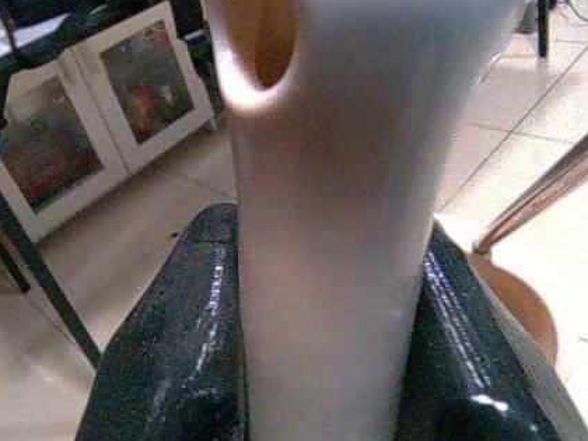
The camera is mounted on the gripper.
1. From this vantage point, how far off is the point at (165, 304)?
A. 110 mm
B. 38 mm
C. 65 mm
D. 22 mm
C.
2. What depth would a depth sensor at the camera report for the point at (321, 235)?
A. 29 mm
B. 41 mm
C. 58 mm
C.
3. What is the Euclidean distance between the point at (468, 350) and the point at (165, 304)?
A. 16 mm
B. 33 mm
B.
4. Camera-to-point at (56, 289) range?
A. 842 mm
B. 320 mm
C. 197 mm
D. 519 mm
A.
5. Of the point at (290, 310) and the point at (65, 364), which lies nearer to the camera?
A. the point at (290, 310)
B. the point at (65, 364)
A.
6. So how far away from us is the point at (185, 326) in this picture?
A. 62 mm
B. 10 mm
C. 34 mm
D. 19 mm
A.
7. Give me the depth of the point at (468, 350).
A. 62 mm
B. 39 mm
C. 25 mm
A.
